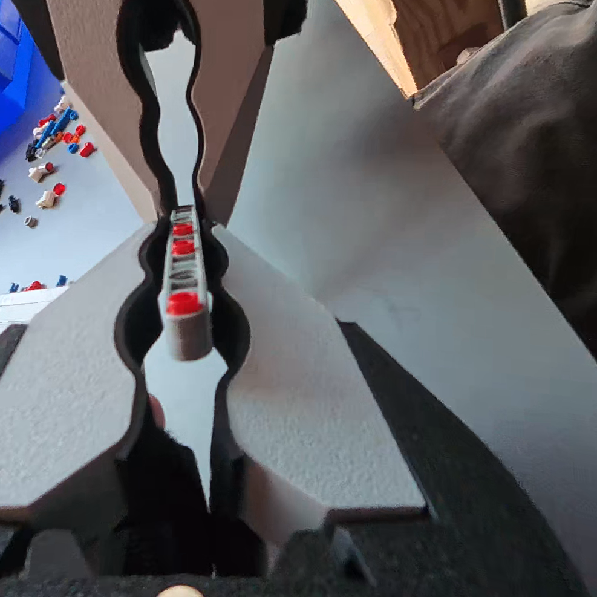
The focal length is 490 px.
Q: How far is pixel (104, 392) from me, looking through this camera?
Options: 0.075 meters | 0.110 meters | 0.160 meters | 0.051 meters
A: 0.075 meters
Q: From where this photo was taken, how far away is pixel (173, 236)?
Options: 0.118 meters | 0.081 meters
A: 0.118 meters
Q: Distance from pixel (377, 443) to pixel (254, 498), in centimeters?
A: 2.0 centimeters.
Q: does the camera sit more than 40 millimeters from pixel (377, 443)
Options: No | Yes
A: Yes
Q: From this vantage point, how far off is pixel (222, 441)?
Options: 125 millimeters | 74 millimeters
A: 74 millimeters
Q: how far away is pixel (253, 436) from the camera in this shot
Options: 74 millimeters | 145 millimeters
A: 74 millimeters
